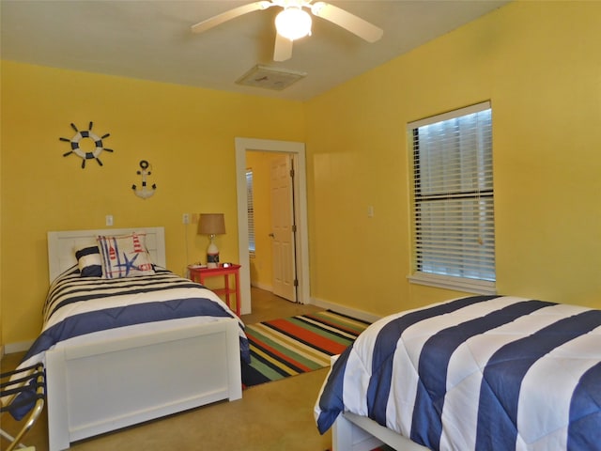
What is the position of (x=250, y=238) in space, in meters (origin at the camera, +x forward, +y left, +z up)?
(7.00, 0.90, -0.23)

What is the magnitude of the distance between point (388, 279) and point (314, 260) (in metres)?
1.38

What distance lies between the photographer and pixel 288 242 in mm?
5445

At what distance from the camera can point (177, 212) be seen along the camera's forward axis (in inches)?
174

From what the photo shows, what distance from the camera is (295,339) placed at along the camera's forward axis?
12.4 ft

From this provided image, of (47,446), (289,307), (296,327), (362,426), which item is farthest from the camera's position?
(289,307)

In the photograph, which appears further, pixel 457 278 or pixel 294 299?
pixel 294 299

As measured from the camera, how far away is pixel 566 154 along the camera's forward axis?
2.57 meters

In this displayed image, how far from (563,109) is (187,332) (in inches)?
111

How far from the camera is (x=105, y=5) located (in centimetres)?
270

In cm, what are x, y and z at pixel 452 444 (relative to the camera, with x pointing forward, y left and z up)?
(135, -52, -76)

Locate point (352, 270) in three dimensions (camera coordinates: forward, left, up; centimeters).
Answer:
(448, -60, -51)

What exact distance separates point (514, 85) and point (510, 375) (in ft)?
7.68

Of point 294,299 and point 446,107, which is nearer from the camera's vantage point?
point 446,107

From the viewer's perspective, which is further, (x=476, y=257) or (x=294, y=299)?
(x=294, y=299)

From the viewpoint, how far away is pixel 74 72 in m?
3.87

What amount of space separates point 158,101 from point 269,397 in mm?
3301

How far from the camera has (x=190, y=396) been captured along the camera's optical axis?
96.9 inches

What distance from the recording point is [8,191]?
11.8ft

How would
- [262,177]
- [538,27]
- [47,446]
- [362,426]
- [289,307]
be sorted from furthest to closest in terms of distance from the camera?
[262,177], [289,307], [538,27], [47,446], [362,426]

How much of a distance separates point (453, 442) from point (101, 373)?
1.87 m

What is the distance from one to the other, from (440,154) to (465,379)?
8.20 feet

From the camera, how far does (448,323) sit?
1742 millimetres
